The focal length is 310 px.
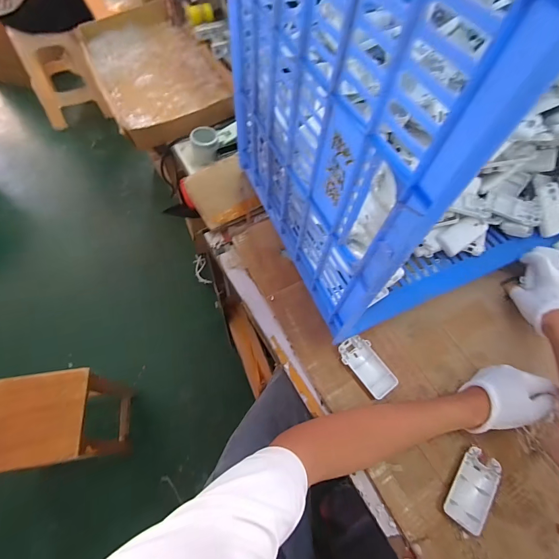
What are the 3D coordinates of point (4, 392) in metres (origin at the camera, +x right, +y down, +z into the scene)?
(-0.655, 0.268, 0.732)

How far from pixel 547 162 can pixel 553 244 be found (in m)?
0.14

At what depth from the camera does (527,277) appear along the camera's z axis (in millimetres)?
512

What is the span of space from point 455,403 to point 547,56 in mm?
420

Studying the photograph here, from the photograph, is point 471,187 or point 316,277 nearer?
point 316,277

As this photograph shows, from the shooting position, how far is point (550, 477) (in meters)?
0.41

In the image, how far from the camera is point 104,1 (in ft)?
3.25

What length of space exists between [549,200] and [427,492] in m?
0.51

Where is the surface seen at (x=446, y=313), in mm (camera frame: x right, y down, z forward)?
(285, 57, 525)

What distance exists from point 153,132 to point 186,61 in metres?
0.30

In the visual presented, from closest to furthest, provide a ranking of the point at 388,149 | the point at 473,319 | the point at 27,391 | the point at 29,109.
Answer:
the point at 388,149, the point at 473,319, the point at 27,391, the point at 29,109

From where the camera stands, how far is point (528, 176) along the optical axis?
55.0cm

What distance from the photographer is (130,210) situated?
4.750ft

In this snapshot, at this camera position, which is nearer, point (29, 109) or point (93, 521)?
point (93, 521)

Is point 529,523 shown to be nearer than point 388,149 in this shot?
No

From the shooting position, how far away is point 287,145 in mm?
400

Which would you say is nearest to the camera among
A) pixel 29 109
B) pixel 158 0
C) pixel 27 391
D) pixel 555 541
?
pixel 555 541

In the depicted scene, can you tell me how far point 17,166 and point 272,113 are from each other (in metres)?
1.70

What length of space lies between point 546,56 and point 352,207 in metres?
0.19

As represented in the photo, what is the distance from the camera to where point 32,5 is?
1.25 meters

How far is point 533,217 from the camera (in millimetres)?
535

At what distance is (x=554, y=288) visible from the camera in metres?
0.46

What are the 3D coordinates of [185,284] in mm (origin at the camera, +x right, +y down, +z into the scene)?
(-442, 24, 1437)
